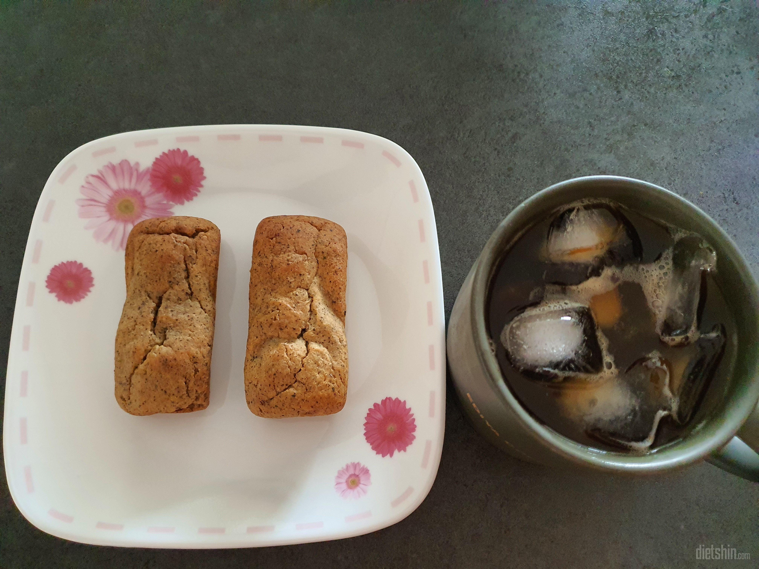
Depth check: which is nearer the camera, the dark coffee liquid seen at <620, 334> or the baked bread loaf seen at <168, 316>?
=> the dark coffee liquid
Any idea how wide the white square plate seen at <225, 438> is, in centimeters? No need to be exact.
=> 19 cm
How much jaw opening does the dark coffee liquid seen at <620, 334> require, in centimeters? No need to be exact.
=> 8 cm
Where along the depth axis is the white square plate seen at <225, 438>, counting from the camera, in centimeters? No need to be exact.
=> 24 cm
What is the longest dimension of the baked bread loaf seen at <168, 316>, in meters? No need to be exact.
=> 0.08 m
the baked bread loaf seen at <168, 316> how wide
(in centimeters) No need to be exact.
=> 4 cm
